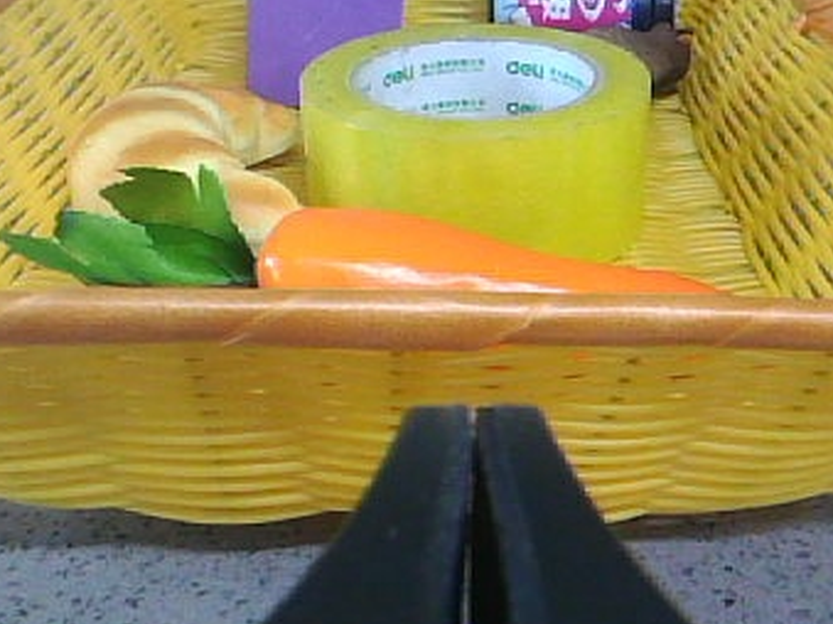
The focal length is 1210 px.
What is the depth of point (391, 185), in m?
0.338
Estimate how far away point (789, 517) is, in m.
0.281
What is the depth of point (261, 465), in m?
0.251
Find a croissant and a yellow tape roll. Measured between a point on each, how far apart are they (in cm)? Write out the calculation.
Croissant: at (170, 124), depth ≈ 36.5 cm
Yellow tape roll: at (504, 131), depth ≈ 33.4 cm
Gap in the image plane ≈ 10.0 cm
Depth gap = 36.5 − 33.4 = 3.1 cm
Total distance = √(gap in the image plane² + depth gap²) = √(10.0² + 3.1²) = 10.5 cm
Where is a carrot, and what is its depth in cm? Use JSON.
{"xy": [318, 246], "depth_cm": 29.9}
